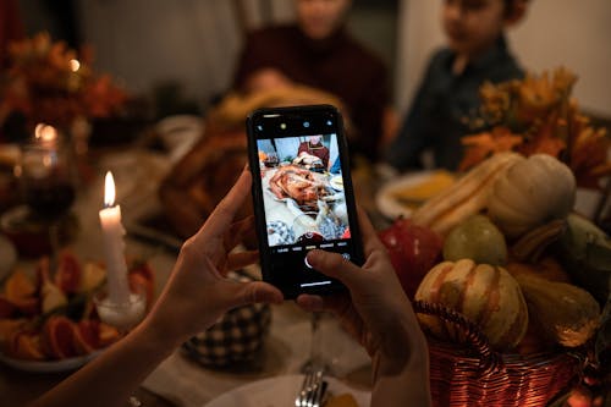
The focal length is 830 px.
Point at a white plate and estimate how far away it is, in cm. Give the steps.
Position in the image: (395, 187)
Endpoints: (380, 212), (436, 170)
Span in the image = √((436 − 380)² + (212 − 170)²) = 70 px
True span ≈ 11.1 cm
Depth = focal length × true span ÷ span in the image = 830 × 11.1 ÷ 70 = 131.6 cm
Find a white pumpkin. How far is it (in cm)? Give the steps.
Position in the image: (532, 194)
Endpoints: (491, 219), (570, 170)
Span in the image = √((570 − 491)² + (219 − 170)²) = 93 px
True span ≈ 10.3 cm
Depth = focal length × true span ÷ span in the image = 830 × 10.3 ÷ 93 = 91.9 cm
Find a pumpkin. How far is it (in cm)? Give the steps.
Position in the image: (475, 301)
Endpoints: (423, 280), (527, 322)
Span in the image = √((527 − 423)² + (322 − 280)²) = 112 px
True span ≈ 11.3 cm
Depth = focal length × true span ÷ span in the image = 830 × 11.3 ÷ 112 = 83.7 cm
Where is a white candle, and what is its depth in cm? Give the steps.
Position in the image: (114, 245)
Endpoints: (106, 172), (120, 303)
Span in the image = √((120 − 106)² + (303 − 172)²) = 132 px
True span ≈ 13.9 cm
Depth = focal length × true span ÷ span in the image = 830 × 13.9 ÷ 132 = 87.4 cm
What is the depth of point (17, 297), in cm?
100.8
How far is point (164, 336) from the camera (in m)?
0.787
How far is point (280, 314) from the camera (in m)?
1.078
